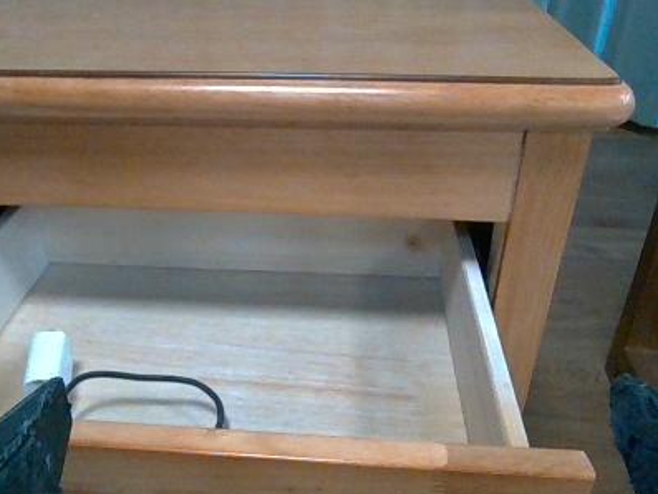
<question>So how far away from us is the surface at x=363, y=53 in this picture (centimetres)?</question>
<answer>Depth: 41.0 centimetres.</answer>
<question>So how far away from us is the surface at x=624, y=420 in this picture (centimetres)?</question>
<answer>Depth: 9.9 centimetres.</answer>
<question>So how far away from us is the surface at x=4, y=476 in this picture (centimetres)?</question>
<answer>Depth: 7.8 centimetres.</answer>
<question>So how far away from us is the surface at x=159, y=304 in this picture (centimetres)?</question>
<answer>Depth: 49.8 centimetres.</answer>
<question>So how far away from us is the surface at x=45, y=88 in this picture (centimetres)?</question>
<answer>Depth: 36.4 centimetres.</answer>
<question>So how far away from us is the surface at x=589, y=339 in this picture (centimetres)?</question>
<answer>Depth: 99.8 centimetres.</answer>
